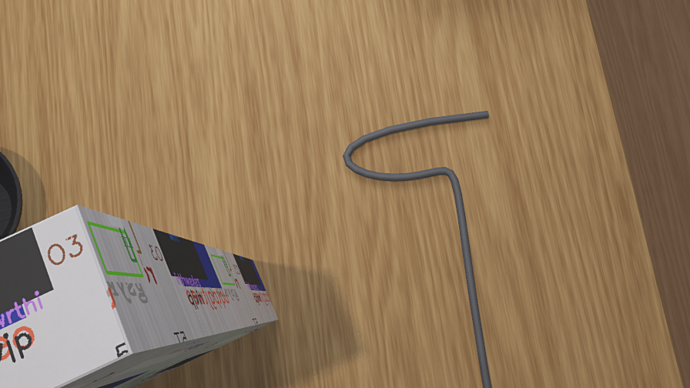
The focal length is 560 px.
### What's the range from the camera to the spot at pixel (x=165, y=291)? Round it. Tell me briefly.
I'd say 0.24 metres.

### How much extra distance from the camera does the spot at pixel (x=661, y=55) have compared with the spot at pixel (x=153, y=382)? Round it. Tell me briefly.
Roughly 0.70 metres.

### Camera-to-spot at pixel (x=243, y=325) range? Round it. Tell me briefly.
0.35 metres, roughly.

